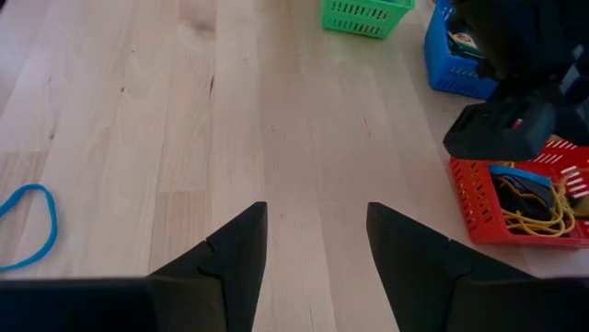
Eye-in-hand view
How far must you still advance to be level with the blue basket seen at (453, 77)?
Answer: 25.7 cm
How far must you still advance to be level with the red basket seen at (561, 161)?
Answer: 20.3 cm
How far must you still advance to be level with the green basket seen at (369, 17)?
Answer: 30.8 cm
Vertically, in the tool's frame, how far is it from the tool tip's line to the blue basket seen at (453, 77)?
Answer: up 2.8 cm
Is the target, the red basket seen at (561, 161), left or right of where the fingers are?
Answer: right
